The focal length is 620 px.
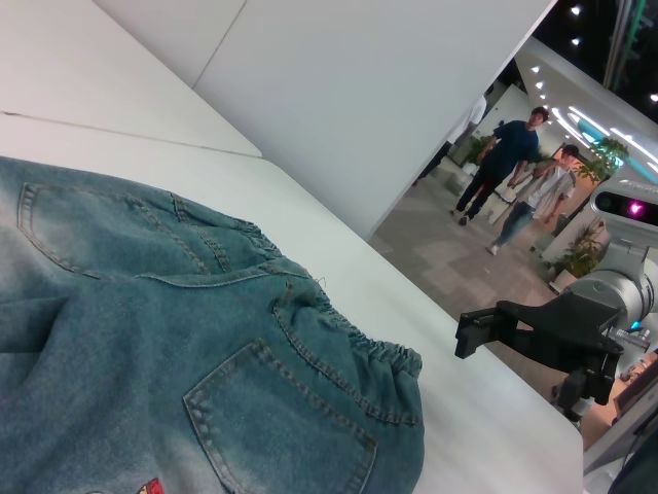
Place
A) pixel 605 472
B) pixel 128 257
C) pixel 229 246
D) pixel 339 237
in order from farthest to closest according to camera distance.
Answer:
pixel 605 472, pixel 339 237, pixel 229 246, pixel 128 257

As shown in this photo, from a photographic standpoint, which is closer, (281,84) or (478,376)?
(478,376)

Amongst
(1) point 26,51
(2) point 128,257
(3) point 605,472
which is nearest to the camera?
(2) point 128,257

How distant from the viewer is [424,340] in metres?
0.694

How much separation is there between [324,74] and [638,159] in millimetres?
5496

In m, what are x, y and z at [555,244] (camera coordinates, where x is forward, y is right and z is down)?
(5.922, 2.193, -0.054)

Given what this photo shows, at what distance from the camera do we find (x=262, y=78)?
3.107 feet

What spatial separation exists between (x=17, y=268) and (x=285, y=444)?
0.183 m

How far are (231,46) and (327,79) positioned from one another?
16.6 centimetres

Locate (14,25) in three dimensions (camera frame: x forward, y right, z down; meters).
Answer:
(0.710, -0.345, -0.253)

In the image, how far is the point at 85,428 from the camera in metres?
0.277

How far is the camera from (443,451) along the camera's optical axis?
0.503 meters

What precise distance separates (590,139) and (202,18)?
17.893ft

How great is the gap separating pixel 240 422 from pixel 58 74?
47.1 cm

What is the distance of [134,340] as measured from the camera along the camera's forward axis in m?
0.327

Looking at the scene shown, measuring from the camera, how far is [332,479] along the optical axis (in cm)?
37.1

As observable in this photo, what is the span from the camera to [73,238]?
16.09 inches

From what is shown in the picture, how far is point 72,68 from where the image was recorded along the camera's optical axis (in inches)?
27.88

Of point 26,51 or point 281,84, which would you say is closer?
point 26,51

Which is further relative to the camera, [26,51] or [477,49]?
[477,49]

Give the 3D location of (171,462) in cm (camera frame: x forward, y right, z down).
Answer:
(30.5, -7.3, 10.3)

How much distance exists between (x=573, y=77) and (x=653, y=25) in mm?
908

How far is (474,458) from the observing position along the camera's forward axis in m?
0.528
